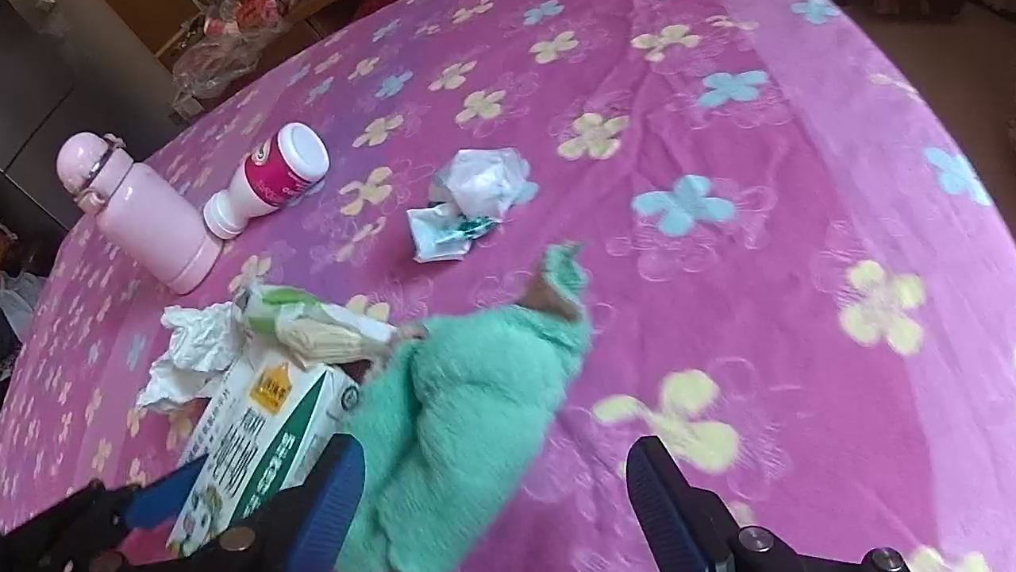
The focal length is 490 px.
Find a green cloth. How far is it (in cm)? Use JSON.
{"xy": [453, 419], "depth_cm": 14.1}
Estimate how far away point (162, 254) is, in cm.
32.4
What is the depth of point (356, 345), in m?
0.194
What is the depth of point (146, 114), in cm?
169.8
